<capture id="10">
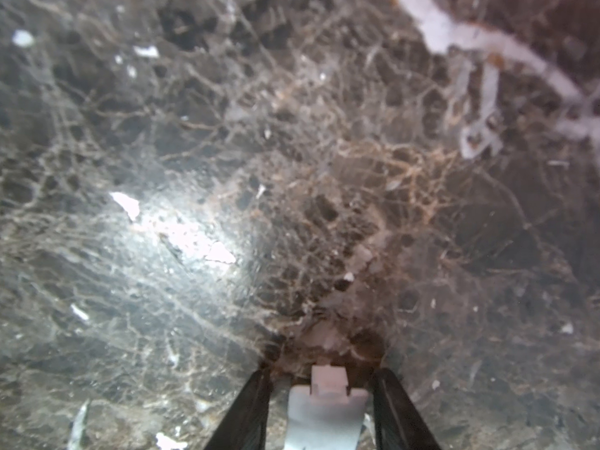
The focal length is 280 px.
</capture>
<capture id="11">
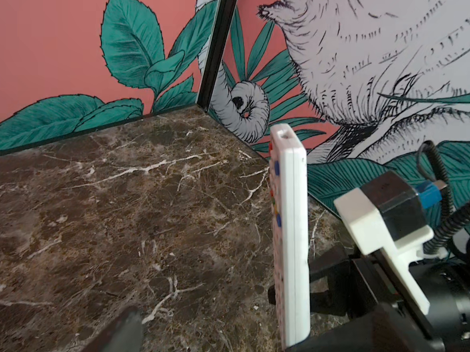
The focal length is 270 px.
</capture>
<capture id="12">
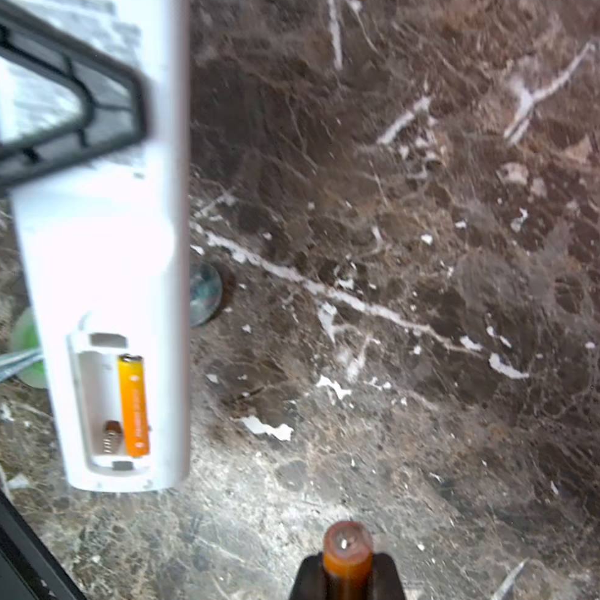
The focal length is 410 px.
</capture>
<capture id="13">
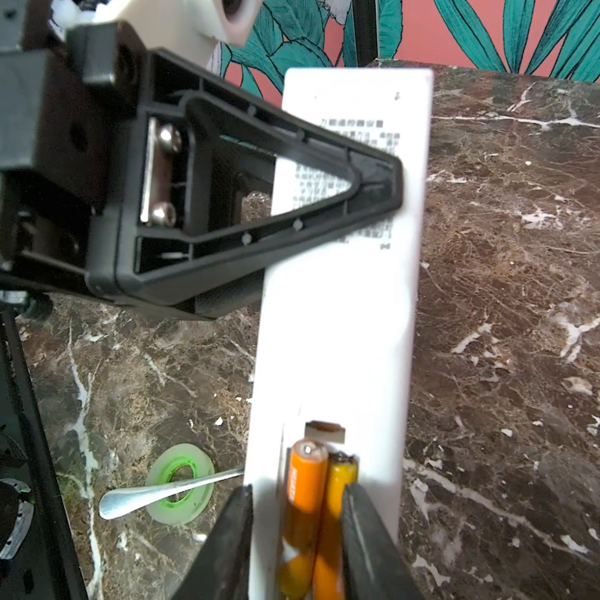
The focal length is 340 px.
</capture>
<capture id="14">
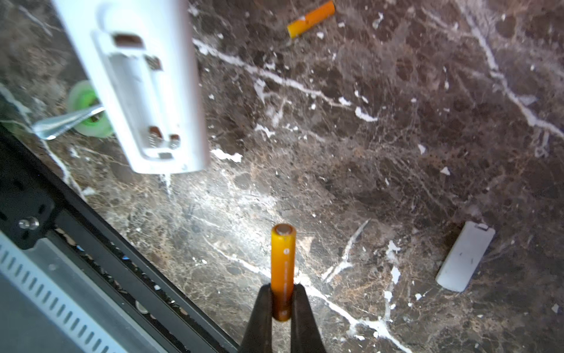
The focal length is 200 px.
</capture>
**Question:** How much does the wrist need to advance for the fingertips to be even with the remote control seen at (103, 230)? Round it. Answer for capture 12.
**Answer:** 6 centimeters.

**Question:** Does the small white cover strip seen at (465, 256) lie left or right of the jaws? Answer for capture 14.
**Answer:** The small white cover strip seen at (465, 256)? right.

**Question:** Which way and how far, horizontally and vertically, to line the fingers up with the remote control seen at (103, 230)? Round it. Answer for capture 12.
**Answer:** Go 7 centimeters to the left and 6 centimeters up.

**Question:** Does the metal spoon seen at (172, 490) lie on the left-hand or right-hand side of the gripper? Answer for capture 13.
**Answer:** My answer: left.

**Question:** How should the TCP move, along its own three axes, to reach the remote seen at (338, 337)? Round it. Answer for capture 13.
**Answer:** 1 centimeter to the right, 4 centimeters up and 2 centimeters forward, gripper frame.

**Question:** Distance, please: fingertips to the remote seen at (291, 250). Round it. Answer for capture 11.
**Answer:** It measures 7 centimeters.

